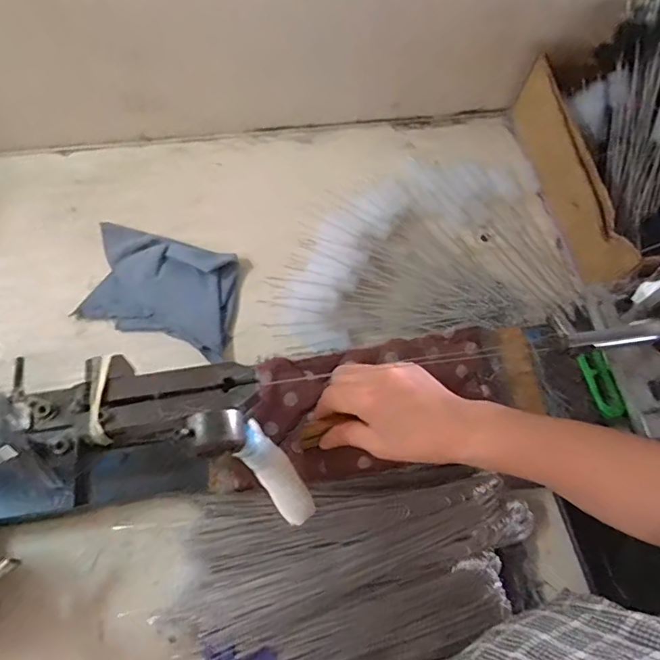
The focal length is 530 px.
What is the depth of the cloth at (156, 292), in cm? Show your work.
Opposite edges: (74, 310), (225, 357)
Actual size across the line of sight ≈ 16.3 cm
Size in the image = √((225 − 74)² + (357 − 310)²) = 158 px
Distance = focal length × actual size ÷ size in the image = 530 × 16.3 ÷ 158 = 54.7 cm
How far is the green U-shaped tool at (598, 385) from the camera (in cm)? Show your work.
Opposite edges: (587, 351), (616, 420)
Actual size across the line of sight ≈ 6.8 cm
Size in the image = √((616 − 587)² + (420 − 351)²) = 75 px
Distance = focal length × actual size ÷ size in the image = 530 × 6.8 ÷ 75 = 48.1 cm
